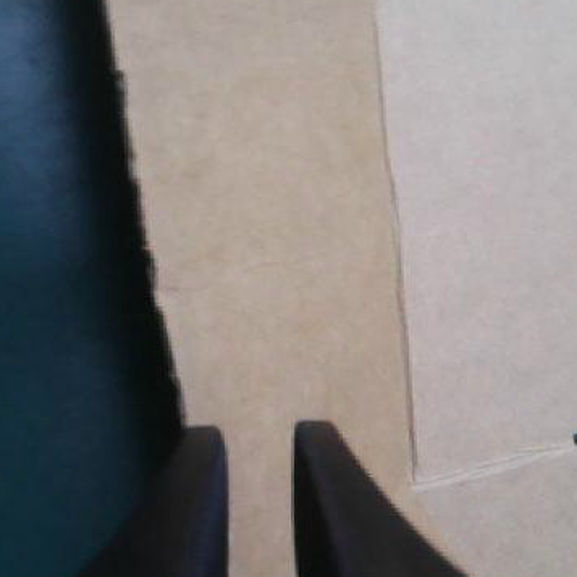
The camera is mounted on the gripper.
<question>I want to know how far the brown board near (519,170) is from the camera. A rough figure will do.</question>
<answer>~25 centimeters</answer>
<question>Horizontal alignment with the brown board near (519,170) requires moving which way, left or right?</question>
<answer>Right</answer>
